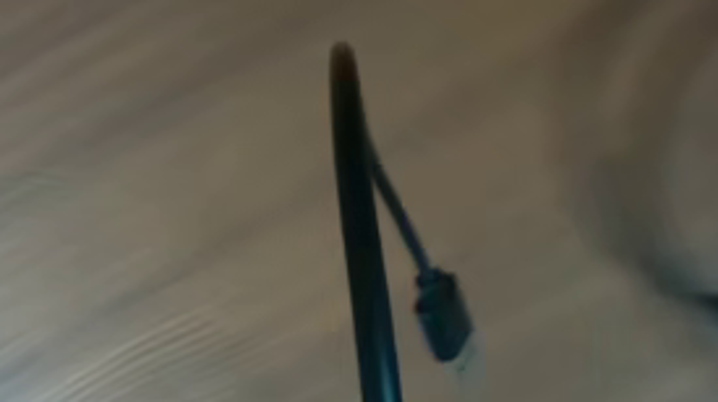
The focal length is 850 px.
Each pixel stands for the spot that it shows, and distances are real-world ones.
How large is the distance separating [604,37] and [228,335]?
182mm

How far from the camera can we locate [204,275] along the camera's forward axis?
1.059 ft

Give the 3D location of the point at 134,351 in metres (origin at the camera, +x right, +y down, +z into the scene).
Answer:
(-0.085, 0.057, 0.320)

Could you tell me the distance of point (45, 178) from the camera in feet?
1.085

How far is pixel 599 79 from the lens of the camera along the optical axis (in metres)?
0.325

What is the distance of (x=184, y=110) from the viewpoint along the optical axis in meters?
0.331

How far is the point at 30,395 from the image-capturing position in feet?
1.050

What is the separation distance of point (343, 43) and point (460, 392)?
0.458ft

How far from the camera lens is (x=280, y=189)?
1.068 feet

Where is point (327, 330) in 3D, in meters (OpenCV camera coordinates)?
(-0.012, 0.049, 0.318)

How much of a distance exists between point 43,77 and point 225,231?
0.303 feet

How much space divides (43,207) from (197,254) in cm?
6.2

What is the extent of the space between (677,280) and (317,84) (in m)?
0.155

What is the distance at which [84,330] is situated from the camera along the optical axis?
322mm

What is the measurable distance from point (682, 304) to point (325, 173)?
0.144m

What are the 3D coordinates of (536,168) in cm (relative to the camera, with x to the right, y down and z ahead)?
(6.7, -1.2, 32.2)

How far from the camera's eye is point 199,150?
329mm

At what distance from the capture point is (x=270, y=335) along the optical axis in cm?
31.8
